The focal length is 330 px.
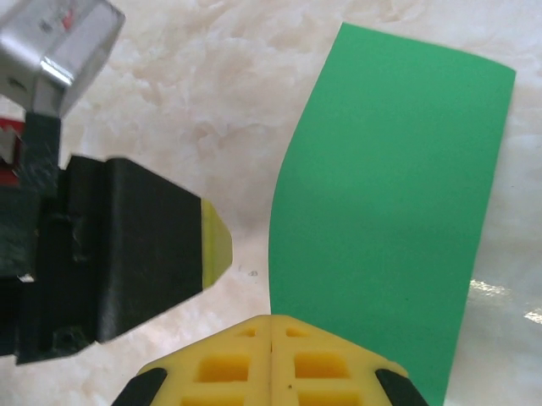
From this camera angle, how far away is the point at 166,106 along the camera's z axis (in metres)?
0.258

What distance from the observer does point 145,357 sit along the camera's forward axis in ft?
0.729

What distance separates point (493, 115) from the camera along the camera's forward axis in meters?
0.171

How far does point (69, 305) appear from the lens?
9.7cm

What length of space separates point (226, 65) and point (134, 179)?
0.543ft

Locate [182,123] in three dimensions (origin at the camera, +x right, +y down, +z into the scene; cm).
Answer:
(-6.7, -6.2, 24.9)

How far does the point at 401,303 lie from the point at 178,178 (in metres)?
0.167

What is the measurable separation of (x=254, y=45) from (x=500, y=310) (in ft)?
0.721

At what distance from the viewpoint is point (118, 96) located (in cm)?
28.2

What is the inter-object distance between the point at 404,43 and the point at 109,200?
0.185 metres

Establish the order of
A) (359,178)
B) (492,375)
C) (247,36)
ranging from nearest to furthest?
(492,375) → (359,178) → (247,36)

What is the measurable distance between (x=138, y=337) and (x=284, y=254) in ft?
0.395

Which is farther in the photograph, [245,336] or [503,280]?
[503,280]

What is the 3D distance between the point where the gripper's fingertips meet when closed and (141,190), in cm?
6.2

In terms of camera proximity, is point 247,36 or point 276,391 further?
point 247,36

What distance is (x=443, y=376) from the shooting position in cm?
15.8

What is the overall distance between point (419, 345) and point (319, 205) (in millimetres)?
89

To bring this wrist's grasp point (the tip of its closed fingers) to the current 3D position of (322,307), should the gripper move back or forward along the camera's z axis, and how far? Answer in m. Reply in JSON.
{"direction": "forward", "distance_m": 0.090}

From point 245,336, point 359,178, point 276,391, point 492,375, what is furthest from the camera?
point 359,178

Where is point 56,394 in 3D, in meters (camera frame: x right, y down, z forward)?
(-0.160, 0.140, 0.245)

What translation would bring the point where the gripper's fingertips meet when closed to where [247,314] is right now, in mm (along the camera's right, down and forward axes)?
(-15, 30, 108)

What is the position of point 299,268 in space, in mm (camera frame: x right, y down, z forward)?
(16, 36, 192)

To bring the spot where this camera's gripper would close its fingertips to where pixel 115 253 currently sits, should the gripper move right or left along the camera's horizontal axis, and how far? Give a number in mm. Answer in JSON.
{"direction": "left", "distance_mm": 48}

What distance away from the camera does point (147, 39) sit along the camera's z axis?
11.09 inches

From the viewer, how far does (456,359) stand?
15.7 cm

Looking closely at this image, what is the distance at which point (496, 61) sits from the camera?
0.175 metres
